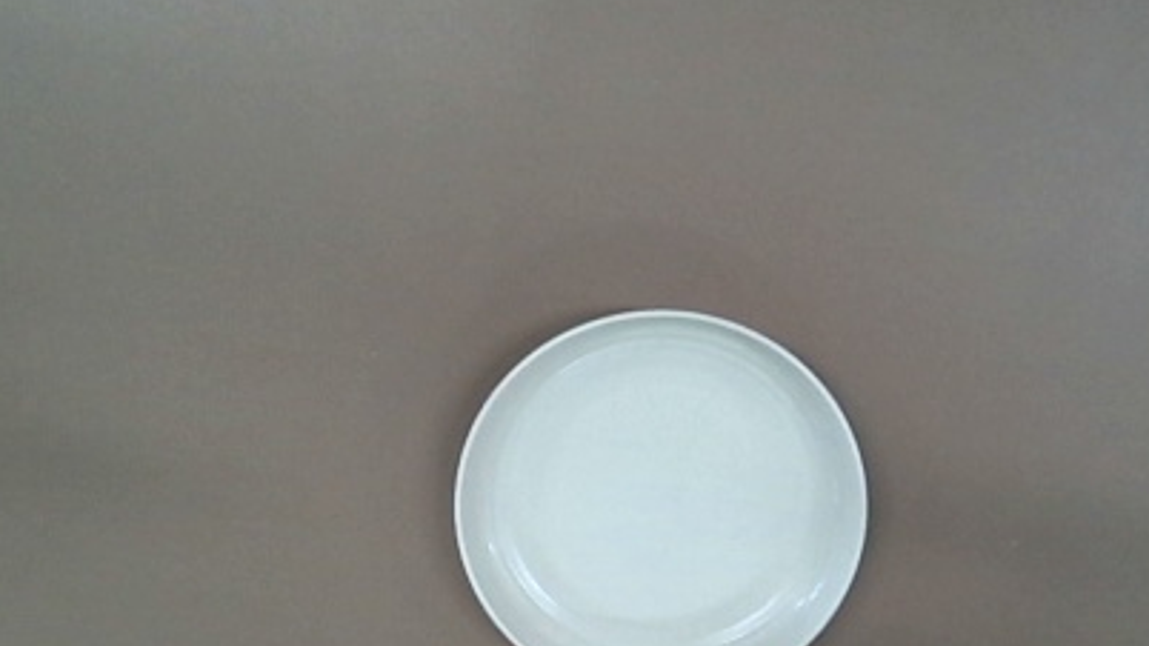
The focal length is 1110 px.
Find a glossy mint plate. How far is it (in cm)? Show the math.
Position in the image: (661, 490)
Edges: (455, 507), (864, 507)
Size in the image = 864 − 455 = 409 px
True size ≈ 19.8 cm
Distance = focal length × true size / size in the image = 1110 × 19.8 / 409 = 53.7 cm
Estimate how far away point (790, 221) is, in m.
0.520
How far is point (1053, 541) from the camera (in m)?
0.556
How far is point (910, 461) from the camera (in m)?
0.547
